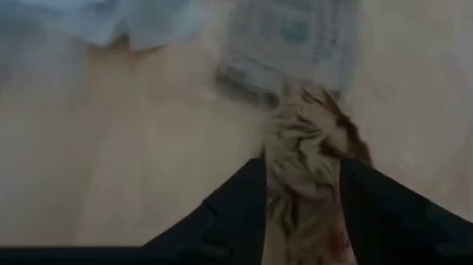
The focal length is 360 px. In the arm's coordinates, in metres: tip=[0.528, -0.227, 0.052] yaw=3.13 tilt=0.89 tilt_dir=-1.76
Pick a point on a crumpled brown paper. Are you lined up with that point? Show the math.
Crumpled brown paper: pixel (304, 148)
Where the gripper would land, going straight down: (288, 197)
Offset right in the picture ≈ 0.005 m
Offset up in the picture ≈ 0.017 m
Picture right, in the arm's axes = (cos(yaw), sin(yaw)) = (cos(3.13), sin(3.13)) = (-1.000, 0.012)
Picture up, in the arm's axes = (-sin(yaw), cos(yaw)) = (-0.012, -1.000)
Move = offset right * picture right + offset up * picture up = 0.005 * (-1.000, 0.012) + 0.017 * (-0.012, -1.000) = (-0.005, -0.017) m
New position = tip + move = (0.528, -0.227) + (-0.005, -0.017) = (0.523, -0.244) m
Length of the move = sqrt((-0.005)^2 + (-0.017)^2) = 0.018 m
Lined up (within 0.02 m)? 0.018 < 0.02, so yes
